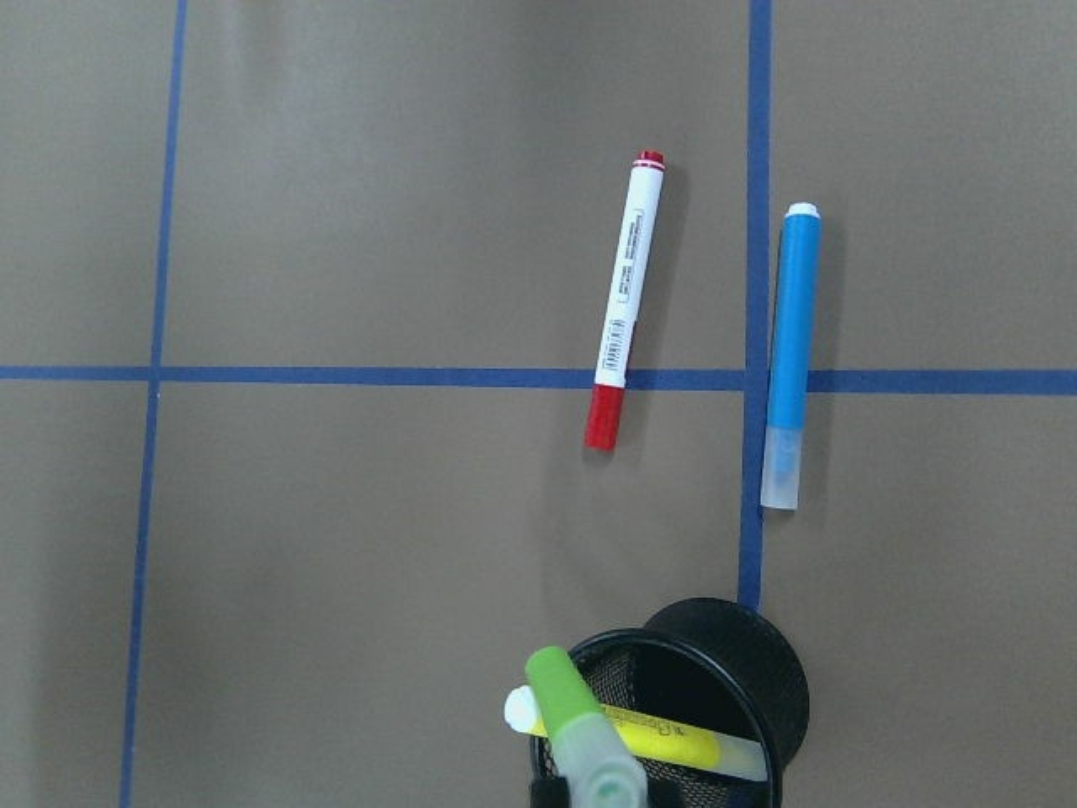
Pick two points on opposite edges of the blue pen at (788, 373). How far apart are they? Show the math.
Real span: about 13.3 cm
Endpoints: (777, 507), (803, 203)
Span in the image = sqrt((803 - 777)^2 + (507 - 203)^2) = 305 px
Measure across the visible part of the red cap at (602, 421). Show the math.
Real span: about 3.0 cm
Endpoints: (598, 447), (609, 386)
Span in the image = sqrt((609 - 598)^2 + (447 - 386)^2) = 62 px
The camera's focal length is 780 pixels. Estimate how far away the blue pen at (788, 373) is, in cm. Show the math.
Depth = focal length * real span / span in the image = 780 * 13.3 / 305 = 34.0 cm
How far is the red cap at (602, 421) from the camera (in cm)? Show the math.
Depth = focal length * real span / span in the image = 780 * 3.0 / 62 = 37.7 cm
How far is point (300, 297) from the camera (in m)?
0.48
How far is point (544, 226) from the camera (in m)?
0.41
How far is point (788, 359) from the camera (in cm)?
33.6
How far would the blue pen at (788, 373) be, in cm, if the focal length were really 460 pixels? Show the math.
Depth = focal length * real span / span in the image = 460 * 13.3 / 305 = 20.1 cm
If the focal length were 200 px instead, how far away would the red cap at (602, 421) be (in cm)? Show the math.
Depth = focal length * real span / span in the image = 200 * 3.0 / 62 = 9.7 cm
